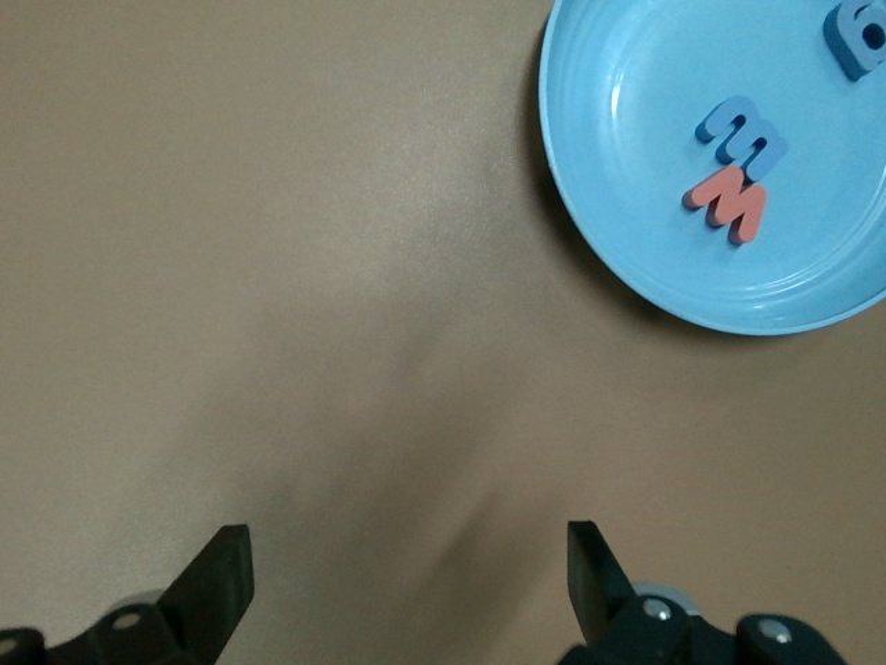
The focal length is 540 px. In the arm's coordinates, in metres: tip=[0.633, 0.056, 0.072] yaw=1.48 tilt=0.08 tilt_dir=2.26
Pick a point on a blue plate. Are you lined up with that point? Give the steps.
Blue plate: pixel (634, 69)
Going straight down, the gripper lands at: (410, 456)
Gap right in the image ≈ 0.103 m
Gap up in the image ≈ 0.172 m
Image right, in the arm's axes = (cos(yaw), sin(yaw)) = (cos(1.48), sin(1.48)) = (0.091, 0.996)
Image up, in the arm's axes = (-sin(yaw), cos(yaw)) = (-0.996, 0.091)
Move = gap right * image right + gap up * image up = 0.103 * (0.091, 0.996) + 0.172 * (-0.996, 0.091) = (-0.162, 0.118) m
Target = tip + move = (0.633, 0.056) + (-0.162, 0.118) = (0.471, 0.174) m
Distance to move = sqrt((-0.162)^2 + 0.118^2) = 0.200 m
Lined up (within 0.02 m)? 0.200 >= 0.02, so no
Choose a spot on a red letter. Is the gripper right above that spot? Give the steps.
Red letter: pixel (734, 204)
Going straight down, the gripper lands at: (410, 456)
Gap right in the image ≈ 0.145 m
Gap up in the image ≈ 0.112 m
Image right, in the arm's axes = (cos(yaw), sin(yaw)) = (cos(1.48), sin(1.48)) = (0.091, 0.996)
Image up, in the arm's axes = (-sin(yaw), cos(yaw)) = (-0.996, 0.091)
Move = gap right * image right + gap up * image up = 0.145 * (0.091, 0.996) + 0.112 * (-0.996, 0.091) = (-0.098, 0.155) m
Target = tip + move = (0.633, 0.056) + (-0.098, 0.155) = (0.535, 0.211) m
Distance to move = sqrt((-0.098)^2 + 0.155^2) = 0.183 m
Lined up (within 0.02 m)? 0.183 >= 0.02, so no
